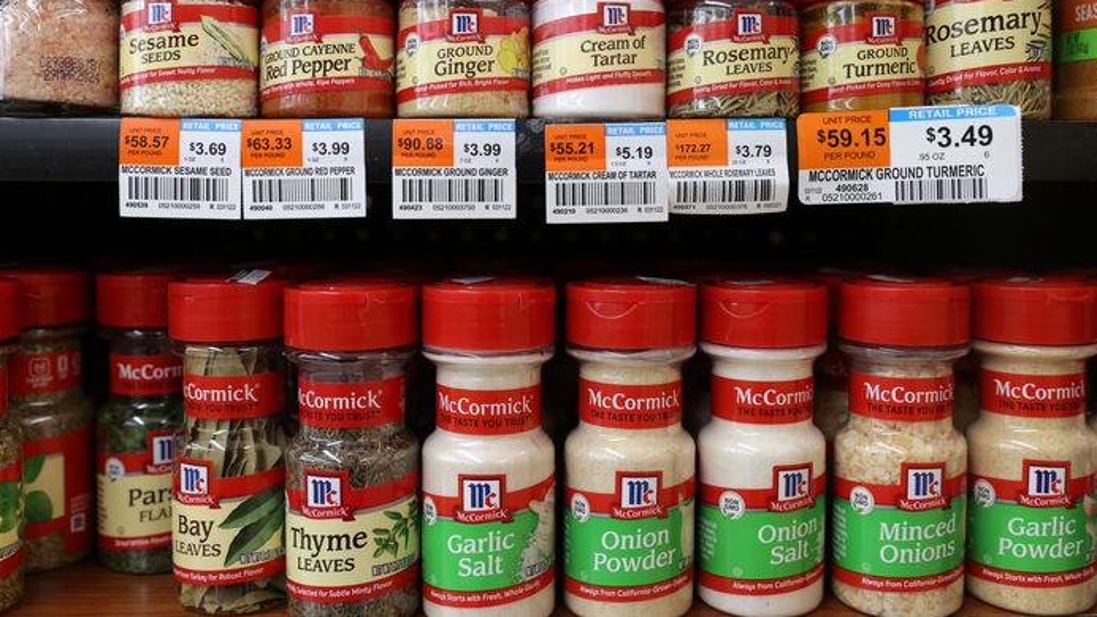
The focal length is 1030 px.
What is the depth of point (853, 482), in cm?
33.9
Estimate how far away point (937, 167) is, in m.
0.329
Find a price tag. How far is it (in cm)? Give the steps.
Location: (912, 156)
Opposite edges: (801, 159), (1021, 153)
Span in the image = √((1021 − 801)² + (159 − 153)²) = 220 px
Real span ≈ 7.1 cm
Distance = focal length × real span ÷ span in the image = 1030 × 7.1 ÷ 220 = 33.2 cm
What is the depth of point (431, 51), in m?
0.340
